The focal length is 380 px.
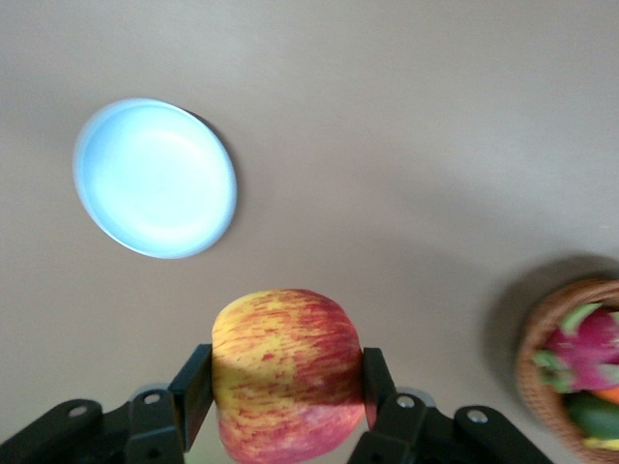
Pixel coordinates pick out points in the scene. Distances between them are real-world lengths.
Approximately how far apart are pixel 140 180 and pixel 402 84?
0.352 m

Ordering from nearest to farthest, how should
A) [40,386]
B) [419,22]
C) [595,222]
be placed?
[419,22], [595,222], [40,386]

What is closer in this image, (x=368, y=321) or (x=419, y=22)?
(x=419, y=22)

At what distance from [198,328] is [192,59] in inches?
14.60

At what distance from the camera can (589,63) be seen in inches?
16.91

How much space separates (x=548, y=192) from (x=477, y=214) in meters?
0.093

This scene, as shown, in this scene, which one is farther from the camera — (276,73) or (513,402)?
(513,402)

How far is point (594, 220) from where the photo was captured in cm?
48.9

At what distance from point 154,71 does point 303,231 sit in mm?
269

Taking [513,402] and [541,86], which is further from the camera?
[513,402]

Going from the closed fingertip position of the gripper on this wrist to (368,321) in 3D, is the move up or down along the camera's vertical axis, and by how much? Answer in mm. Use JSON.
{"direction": "down", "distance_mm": 63}

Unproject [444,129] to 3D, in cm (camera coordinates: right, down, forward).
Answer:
(16.2, -13.2, 45.9)

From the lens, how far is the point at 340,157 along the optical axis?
1.556 feet

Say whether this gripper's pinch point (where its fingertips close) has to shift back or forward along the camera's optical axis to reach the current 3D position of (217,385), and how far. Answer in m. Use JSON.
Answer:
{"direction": "back", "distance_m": 0.025}

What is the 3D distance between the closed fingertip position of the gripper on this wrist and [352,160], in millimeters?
354

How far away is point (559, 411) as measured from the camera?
0.515 metres

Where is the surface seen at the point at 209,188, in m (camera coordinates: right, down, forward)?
(-0.135, -0.062, 0.489)

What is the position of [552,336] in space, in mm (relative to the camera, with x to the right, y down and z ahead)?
(306, 128, 473)

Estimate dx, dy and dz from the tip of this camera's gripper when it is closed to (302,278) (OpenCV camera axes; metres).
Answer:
(-0.004, -0.002, 0.367)

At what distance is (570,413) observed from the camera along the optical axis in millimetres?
502

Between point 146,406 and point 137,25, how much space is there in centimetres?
46.5

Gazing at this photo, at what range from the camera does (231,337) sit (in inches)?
5.51

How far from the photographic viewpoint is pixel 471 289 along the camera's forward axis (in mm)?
528

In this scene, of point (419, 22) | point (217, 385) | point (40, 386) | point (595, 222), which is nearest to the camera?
point (217, 385)

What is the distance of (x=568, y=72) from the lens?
0.433 metres

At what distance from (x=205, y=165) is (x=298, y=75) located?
0.527 ft

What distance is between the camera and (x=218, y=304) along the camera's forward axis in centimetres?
55.0
